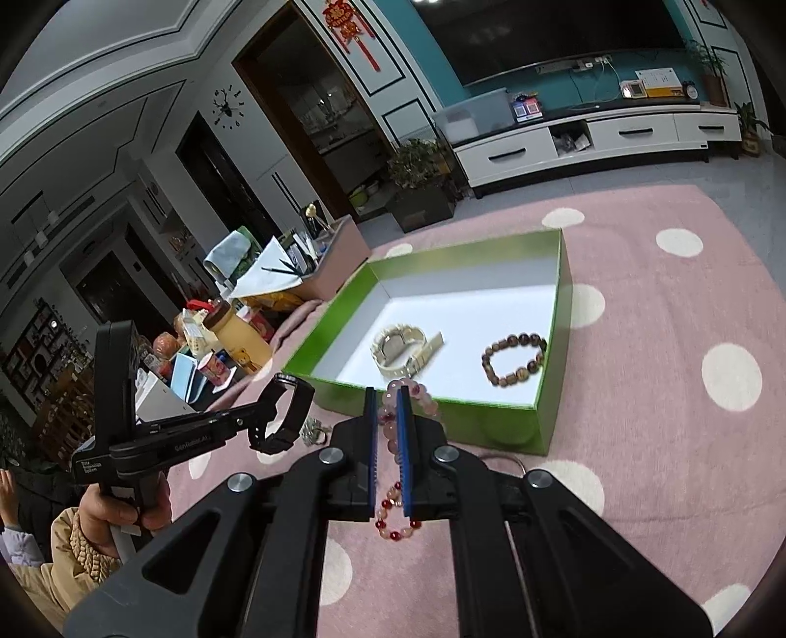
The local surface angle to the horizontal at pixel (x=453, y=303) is 1 degree.
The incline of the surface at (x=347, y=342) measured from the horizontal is 87 degrees.
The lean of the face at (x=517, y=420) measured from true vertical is 0 degrees.
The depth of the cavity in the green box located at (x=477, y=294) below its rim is 7.3 cm.
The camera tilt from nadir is 58 degrees.
